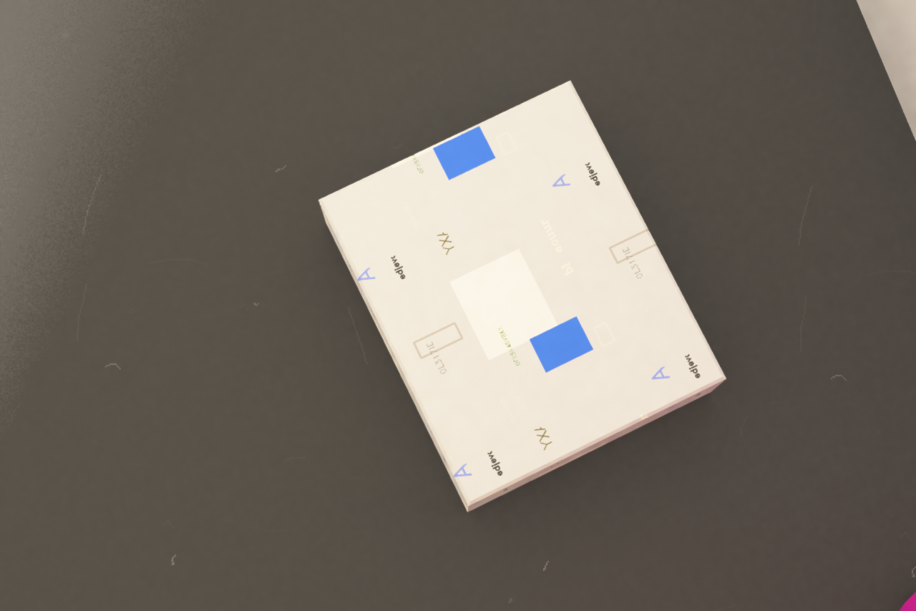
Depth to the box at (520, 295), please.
43.2 cm or so.
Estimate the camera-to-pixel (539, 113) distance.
Roughly 44.0 cm from the viewpoint.
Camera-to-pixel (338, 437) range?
Maybe 45.3 cm.
